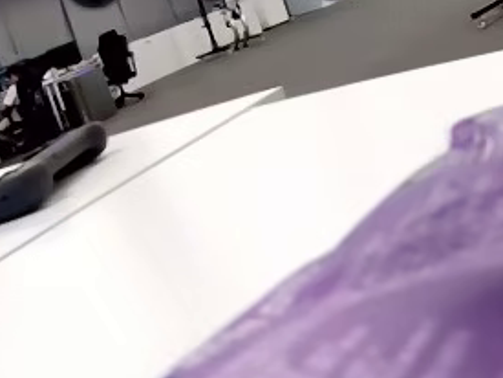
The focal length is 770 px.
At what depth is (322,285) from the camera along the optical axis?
0.110 meters

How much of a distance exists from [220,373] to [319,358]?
0.047 ft

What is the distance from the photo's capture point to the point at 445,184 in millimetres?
121

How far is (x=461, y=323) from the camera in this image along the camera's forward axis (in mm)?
76

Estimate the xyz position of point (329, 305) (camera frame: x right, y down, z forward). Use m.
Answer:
(0.010, 0.015, 0.100)

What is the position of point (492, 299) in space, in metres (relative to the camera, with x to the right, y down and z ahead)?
(0.025, 0.012, 0.077)

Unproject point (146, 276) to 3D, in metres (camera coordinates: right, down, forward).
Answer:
(-0.052, 0.043, 0.381)

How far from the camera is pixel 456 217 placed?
0.346 feet

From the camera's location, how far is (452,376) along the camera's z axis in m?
0.068

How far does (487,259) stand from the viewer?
8.9 centimetres

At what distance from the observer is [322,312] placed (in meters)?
0.097

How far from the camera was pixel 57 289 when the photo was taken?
412 mm

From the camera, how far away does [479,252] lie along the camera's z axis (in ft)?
0.306

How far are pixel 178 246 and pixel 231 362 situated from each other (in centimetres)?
31.6
